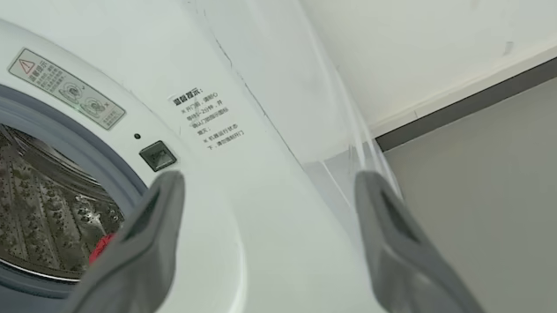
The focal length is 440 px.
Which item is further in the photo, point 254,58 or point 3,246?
point 3,246

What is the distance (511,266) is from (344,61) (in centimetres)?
49.0

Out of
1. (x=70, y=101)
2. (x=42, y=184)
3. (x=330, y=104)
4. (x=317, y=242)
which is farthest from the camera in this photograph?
(x=42, y=184)

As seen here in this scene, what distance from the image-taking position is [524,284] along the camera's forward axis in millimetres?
609

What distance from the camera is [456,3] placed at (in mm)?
821

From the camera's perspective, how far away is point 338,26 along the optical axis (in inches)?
34.05

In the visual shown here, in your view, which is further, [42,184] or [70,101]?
[42,184]

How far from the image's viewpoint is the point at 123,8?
0.839ft

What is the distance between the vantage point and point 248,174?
322 millimetres

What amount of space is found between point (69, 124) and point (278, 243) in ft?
0.631

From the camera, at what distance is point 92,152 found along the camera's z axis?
339 mm

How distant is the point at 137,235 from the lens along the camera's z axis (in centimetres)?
8.8

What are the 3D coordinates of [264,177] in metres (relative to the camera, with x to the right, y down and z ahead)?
(-0.011, 0.016, 0.324)

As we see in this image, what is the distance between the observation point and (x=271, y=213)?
0.344 metres

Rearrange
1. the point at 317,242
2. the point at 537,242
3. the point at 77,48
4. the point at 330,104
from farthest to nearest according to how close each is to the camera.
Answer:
the point at 537,242
the point at 330,104
the point at 317,242
the point at 77,48

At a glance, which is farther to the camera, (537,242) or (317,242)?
(537,242)

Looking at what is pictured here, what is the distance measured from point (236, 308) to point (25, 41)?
291 millimetres

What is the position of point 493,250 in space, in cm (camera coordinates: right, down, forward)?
(33.1, 14.5, 67.4)

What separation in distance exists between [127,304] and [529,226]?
73.1cm

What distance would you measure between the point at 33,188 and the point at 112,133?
55.5cm

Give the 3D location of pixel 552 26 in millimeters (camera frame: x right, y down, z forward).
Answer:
(518, -246, 829)

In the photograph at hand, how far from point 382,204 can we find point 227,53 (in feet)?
0.666

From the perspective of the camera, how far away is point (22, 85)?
31.0cm
